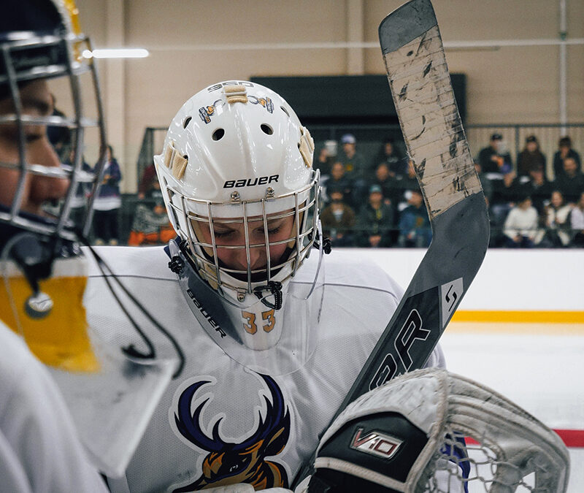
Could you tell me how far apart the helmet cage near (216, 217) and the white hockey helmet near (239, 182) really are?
Close to 0.06 m.
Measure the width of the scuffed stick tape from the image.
0.08 m, roughly.
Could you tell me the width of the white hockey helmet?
0.22 m, roughly.
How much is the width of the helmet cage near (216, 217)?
Somewhere near 0.19 m.
